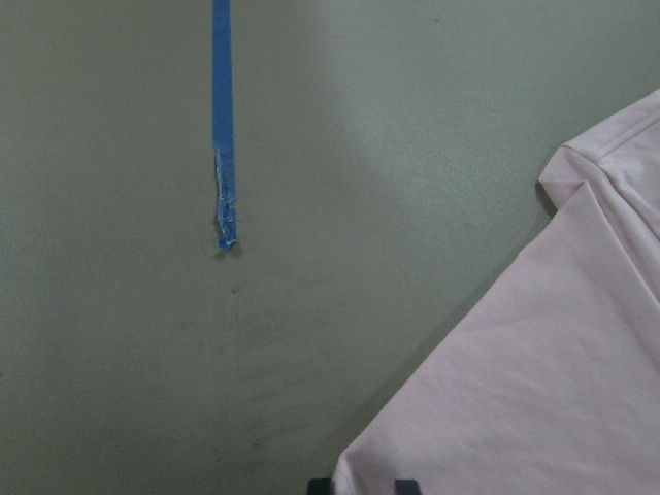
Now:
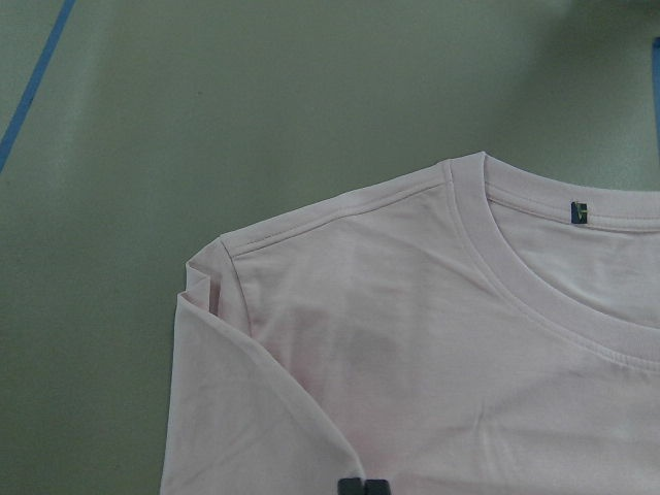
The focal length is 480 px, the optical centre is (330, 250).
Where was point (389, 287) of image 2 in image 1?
out of view
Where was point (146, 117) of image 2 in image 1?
[387, 46]
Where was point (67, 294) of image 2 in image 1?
[405, 242]
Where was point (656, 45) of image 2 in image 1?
out of view
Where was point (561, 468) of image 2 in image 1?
out of view
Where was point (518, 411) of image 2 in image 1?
out of view
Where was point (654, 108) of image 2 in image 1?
out of view
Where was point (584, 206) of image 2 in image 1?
out of view
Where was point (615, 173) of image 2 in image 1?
out of view
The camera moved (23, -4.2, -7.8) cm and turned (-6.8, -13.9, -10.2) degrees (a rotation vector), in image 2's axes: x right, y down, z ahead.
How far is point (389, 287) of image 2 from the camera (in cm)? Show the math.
Match in image 1: out of view, so can't triangulate
Estimated depth ~ 25.1 cm
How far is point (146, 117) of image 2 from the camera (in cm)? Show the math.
Match in image 1: (387, 46)
Lens distortion: small
Without the rotation = (387, 46) rotated by (6.8, 13.9, 10.2) degrees = (565, -17)
Shift in x = 565 - 146 = 419 px
Pixels from centre = 565 - 330 = 235 px
Depth = (focal length * move right - pixels from centre * move ahead) / shift = (480 * 23 - 235 * (-7.8)) / 419 = (11040 - (-1833)) / 419 = 12873 / 419 = 30.7 cm
